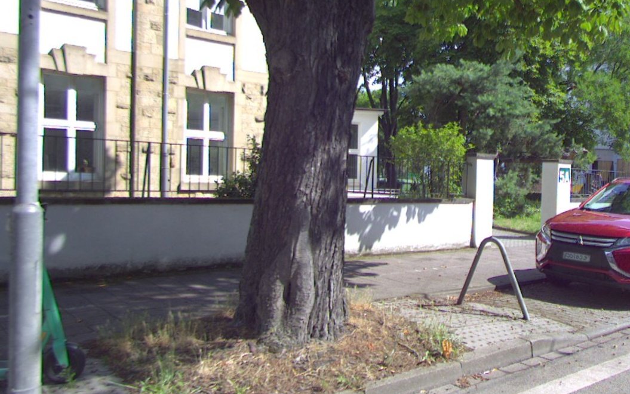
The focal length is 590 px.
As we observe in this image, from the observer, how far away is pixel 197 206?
28.7 ft

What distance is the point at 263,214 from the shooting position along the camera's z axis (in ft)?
16.0

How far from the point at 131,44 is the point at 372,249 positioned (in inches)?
303

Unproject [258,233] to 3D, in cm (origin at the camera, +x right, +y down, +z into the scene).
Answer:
(-44, 28, 491)

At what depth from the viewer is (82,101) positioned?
16.4 metres

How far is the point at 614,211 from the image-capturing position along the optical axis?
316 inches

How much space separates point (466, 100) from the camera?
19945mm

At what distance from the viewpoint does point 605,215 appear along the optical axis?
302 inches

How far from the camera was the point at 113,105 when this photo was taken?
14.1 m

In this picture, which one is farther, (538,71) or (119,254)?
(538,71)

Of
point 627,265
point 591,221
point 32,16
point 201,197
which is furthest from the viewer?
point 201,197

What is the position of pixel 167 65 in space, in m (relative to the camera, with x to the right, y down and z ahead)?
(-3.45, -3.01, 14.70)

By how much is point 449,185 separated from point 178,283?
710 centimetres

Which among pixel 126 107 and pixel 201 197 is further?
pixel 126 107

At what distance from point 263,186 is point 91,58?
10357mm

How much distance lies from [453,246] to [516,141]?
9.45 metres

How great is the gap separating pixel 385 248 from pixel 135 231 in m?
4.43

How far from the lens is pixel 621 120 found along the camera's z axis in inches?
1044

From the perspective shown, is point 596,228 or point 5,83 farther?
point 5,83

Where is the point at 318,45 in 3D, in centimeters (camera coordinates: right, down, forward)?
(4, -113, 460)

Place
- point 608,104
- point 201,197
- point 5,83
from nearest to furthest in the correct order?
point 201,197 → point 5,83 → point 608,104

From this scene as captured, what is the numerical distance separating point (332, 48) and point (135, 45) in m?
10.7

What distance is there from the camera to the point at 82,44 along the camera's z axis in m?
13.7
